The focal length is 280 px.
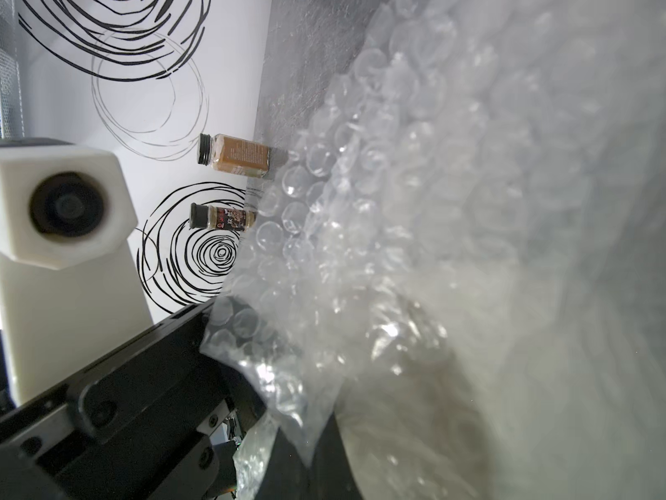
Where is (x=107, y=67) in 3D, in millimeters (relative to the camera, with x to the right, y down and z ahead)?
(-387, -292, 442)

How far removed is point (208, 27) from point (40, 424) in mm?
626

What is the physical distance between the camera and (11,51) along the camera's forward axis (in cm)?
35.7

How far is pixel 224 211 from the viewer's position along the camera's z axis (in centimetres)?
45.9

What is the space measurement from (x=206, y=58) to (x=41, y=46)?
0.249 meters

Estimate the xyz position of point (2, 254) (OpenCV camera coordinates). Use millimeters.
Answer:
(-92, 1, 69)

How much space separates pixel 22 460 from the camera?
0.196 ft

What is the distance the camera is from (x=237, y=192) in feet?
1.986

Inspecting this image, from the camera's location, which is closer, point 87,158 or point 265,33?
point 87,158

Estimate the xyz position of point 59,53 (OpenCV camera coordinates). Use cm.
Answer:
(-44.2, -29.5, 40.9)

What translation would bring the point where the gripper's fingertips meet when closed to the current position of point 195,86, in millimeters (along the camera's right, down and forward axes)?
(-257, -343, 419)

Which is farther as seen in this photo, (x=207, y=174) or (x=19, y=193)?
(x=207, y=174)

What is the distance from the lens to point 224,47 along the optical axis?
516 millimetres

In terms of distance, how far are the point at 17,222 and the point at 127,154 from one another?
0.550 m

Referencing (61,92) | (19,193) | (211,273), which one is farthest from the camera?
(211,273)

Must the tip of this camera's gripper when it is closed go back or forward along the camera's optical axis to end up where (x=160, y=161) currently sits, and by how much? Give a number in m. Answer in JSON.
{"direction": "forward", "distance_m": 0.427}

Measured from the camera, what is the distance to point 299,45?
0.373m

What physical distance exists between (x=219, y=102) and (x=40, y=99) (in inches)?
11.23

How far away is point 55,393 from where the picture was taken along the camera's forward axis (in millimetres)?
70

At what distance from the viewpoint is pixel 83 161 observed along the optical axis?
0.078m

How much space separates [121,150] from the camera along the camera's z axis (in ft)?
1.594

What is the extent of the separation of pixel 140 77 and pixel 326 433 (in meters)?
0.620

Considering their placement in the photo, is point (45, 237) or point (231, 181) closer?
point (45, 237)

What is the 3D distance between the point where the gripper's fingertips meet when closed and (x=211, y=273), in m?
0.608

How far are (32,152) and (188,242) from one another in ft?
1.867

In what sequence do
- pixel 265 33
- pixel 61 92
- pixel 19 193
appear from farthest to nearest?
pixel 265 33 → pixel 61 92 → pixel 19 193
